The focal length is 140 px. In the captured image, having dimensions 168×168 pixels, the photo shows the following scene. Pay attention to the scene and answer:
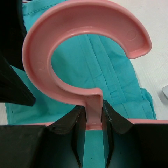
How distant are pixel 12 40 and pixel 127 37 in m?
0.168

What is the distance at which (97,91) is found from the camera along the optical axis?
0.116 m

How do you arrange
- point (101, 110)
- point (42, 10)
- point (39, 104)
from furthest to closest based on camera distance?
point (42, 10) → point (39, 104) → point (101, 110)

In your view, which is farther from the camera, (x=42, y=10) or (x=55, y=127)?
(x=42, y=10)

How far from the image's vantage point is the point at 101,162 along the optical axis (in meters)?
0.219

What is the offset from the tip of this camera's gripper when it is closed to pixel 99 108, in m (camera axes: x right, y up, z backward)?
(0.004, -0.002, 0.025)

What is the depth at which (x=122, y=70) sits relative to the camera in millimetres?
243

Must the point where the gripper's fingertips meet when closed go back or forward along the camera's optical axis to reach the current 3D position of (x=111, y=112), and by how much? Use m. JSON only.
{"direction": "back", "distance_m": 0.048}

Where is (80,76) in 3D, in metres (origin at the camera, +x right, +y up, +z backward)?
(-0.006, 0.014, -0.258)

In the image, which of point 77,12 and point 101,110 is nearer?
point 77,12

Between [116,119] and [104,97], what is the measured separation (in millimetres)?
152

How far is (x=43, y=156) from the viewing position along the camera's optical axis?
0.037 meters

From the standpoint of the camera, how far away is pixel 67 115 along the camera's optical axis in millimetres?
99

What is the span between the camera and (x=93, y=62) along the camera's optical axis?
0.845 ft

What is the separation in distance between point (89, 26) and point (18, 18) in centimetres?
13.6

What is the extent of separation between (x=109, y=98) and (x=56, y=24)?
0.181 m

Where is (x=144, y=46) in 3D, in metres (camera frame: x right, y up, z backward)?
(0.037, 0.023, -0.082)

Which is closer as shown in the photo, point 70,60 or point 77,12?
point 77,12

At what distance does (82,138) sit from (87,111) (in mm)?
33

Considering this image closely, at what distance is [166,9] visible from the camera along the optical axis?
300 millimetres

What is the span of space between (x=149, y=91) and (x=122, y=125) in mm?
204

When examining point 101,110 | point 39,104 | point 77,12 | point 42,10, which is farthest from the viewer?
point 42,10

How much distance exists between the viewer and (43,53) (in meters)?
0.086

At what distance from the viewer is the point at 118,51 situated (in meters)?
0.257

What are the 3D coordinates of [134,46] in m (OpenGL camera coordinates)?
(0.032, 0.024, -0.084)

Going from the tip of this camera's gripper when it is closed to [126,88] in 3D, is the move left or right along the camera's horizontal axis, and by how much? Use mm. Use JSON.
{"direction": "right", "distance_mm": 63}

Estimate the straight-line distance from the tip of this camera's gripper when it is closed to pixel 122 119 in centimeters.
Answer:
6.4
